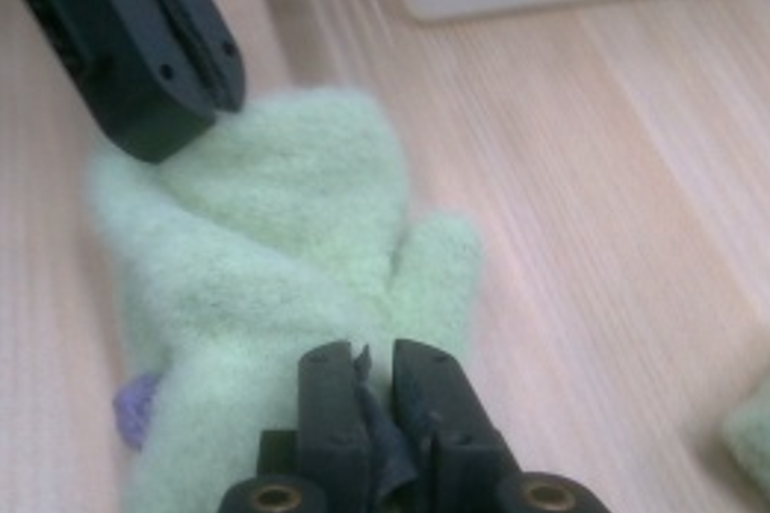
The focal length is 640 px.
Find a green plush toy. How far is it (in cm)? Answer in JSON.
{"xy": [275, 257], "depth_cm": 11.9}
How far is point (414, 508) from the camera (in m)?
0.083
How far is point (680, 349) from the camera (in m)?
0.154
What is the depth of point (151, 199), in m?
0.132
